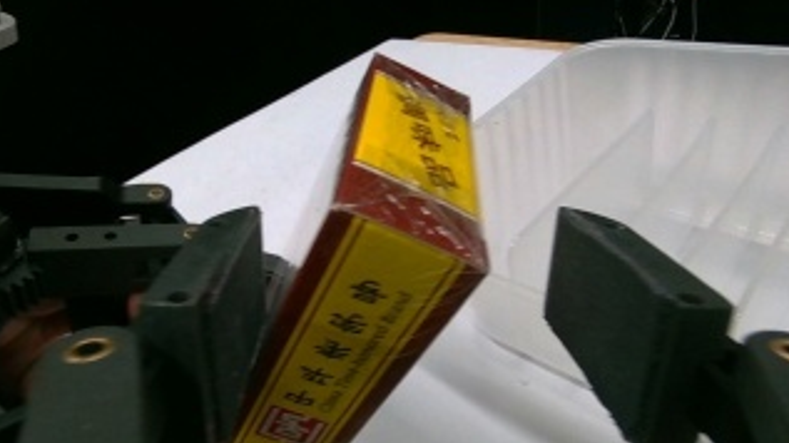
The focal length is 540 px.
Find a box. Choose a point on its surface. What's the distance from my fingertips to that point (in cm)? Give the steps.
Where the fingertips would meet: pixel (402, 267), depth: about 11.2 cm
Box: pixel (394, 265), depth: about 7.4 cm
Forward = object depth - fingertip depth = 7.4 - 11.2 = -3.8 cm
Right of the fingertips: about -0.4 cm
Down from the fingertips: about -0.3 cm
Total distance = sqrt(forward^2 + right^2 + down^2) = sqrt((-3.8)^2 + (-0.4)^2 + (-0.3)^2) = 3.8 cm
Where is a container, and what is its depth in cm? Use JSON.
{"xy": [715, 143], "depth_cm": 24.9}
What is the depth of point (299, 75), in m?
1.23
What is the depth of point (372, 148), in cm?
8.3
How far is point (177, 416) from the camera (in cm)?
6.8
